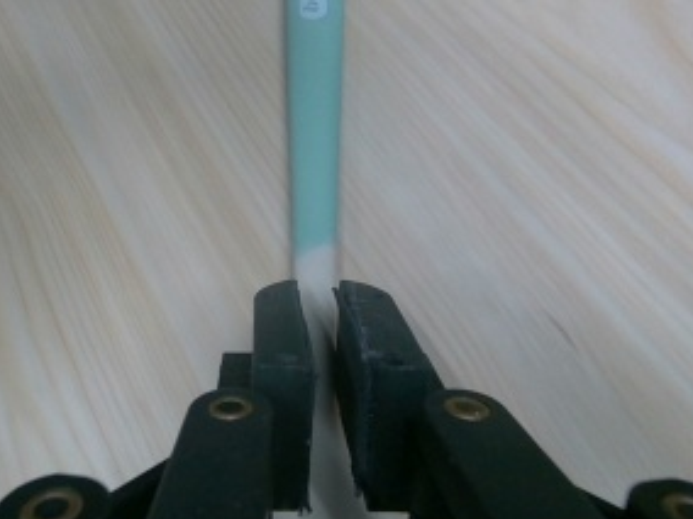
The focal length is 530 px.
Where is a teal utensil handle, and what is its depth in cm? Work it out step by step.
Position in the image: (318, 220)
Opposite edges: (289, 127), (337, 127)
Apparent size = 337 - 289 = 48 px
Physical size ≈ 1.2 cm
Depth = focal length · physical size / apparent size = 530 · 1.2 / 48 = 13.2 cm
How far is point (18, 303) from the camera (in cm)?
12.4
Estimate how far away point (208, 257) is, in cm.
12.3
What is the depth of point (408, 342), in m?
0.076
